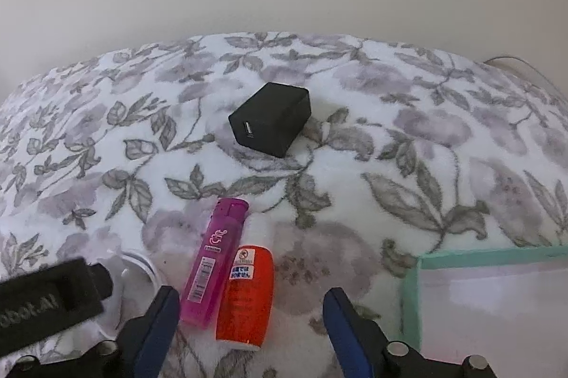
Query: Reading the image from its top edge downward, does the black charger cube at (268,121) come after the pink lighter?
Result: no
Query: Suppose the picture is drawn on a screen starting at its bottom row. Which shows up first, the black charger cube at (268,121) or the pink lighter?
Result: the pink lighter
